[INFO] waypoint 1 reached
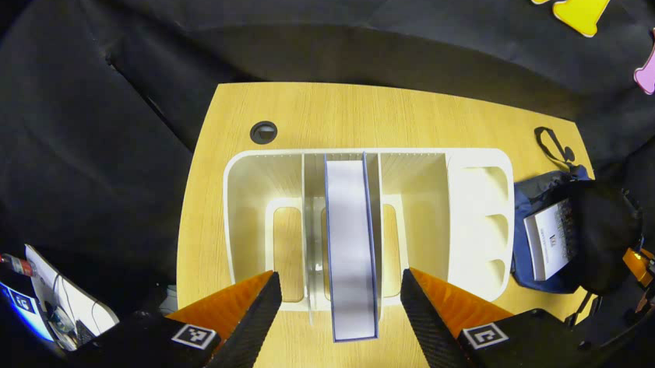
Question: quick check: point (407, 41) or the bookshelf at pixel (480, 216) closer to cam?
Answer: the bookshelf at pixel (480, 216)

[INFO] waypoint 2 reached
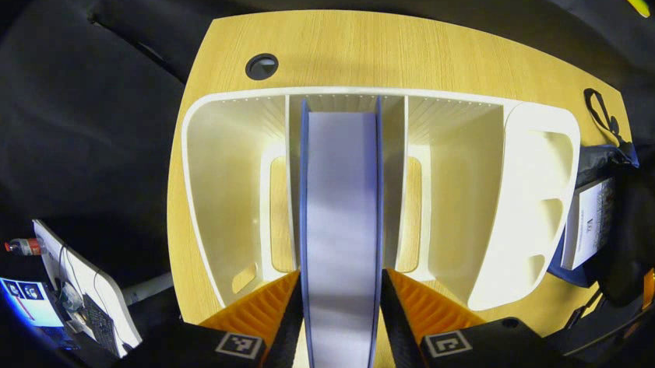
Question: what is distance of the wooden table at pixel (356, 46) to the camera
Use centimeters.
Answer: roughly 33.8 centimetres

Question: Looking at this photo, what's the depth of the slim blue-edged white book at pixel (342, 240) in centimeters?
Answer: roughly 12.9 centimetres

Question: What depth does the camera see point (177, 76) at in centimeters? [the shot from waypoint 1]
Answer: roughly 43.0 centimetres

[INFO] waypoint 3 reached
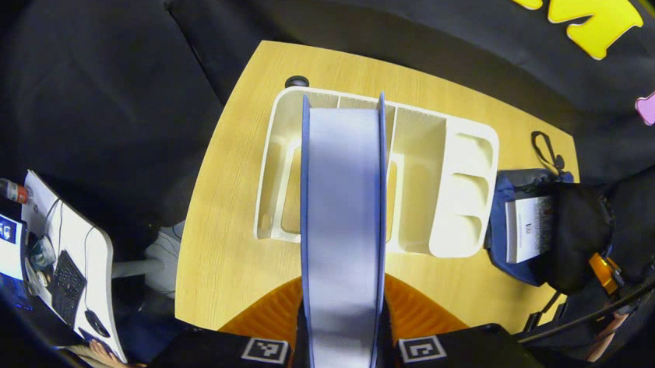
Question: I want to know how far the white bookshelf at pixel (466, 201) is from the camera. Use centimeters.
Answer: roughly 32.0 centimetres

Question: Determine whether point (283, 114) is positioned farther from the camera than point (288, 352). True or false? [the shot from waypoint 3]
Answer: true

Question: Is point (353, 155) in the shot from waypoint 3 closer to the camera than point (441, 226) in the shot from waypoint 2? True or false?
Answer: true

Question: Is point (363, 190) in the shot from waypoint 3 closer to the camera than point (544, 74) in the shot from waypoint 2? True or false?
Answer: true

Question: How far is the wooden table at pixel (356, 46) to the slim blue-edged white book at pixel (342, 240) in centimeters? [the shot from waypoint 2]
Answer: roughly 35.6 centimetres

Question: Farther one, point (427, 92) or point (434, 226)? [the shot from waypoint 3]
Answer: point (427, 92)

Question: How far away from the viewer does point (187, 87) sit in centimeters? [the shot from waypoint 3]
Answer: roughly 57.8 centimetres

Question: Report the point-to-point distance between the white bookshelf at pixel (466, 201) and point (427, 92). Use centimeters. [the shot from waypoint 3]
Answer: roughly 36.3 centimetres

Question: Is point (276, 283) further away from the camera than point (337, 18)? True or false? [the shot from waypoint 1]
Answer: false

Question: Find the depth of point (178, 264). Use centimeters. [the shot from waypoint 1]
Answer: roughly 35.6 centimetres

